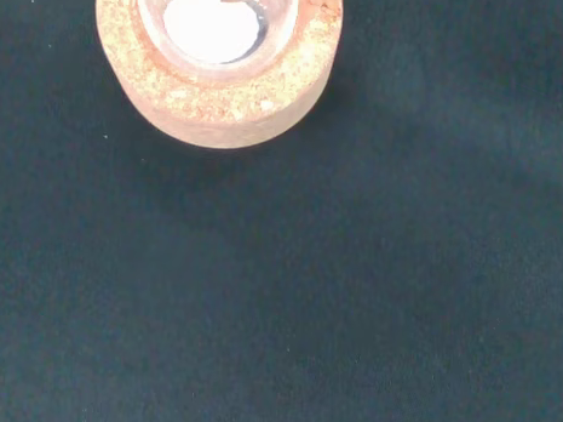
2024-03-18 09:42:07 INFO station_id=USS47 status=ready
Q: Find the depth of the spot at (212,27).
A: about 227 millimeters
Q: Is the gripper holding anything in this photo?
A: No gripper fingers can be seen, so the photo doesn't show whether it is holding anything.
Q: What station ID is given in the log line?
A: The station ID is USS47.
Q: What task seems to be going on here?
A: The photo doesn't make the task clear, as it shows no action under way.
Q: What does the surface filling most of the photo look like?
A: It is a plain, dark blue-grey surface with a few tiny pale specks.
